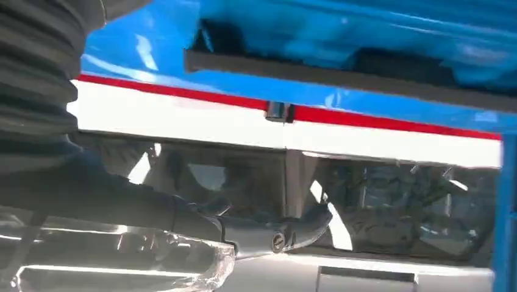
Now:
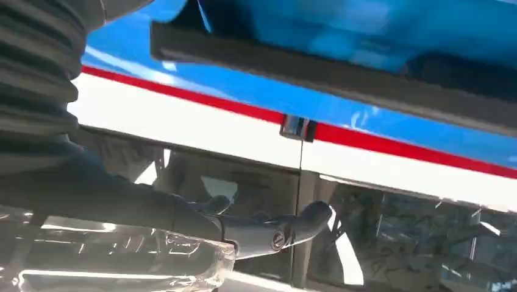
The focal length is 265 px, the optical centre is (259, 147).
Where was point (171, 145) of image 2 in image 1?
[164, 139]
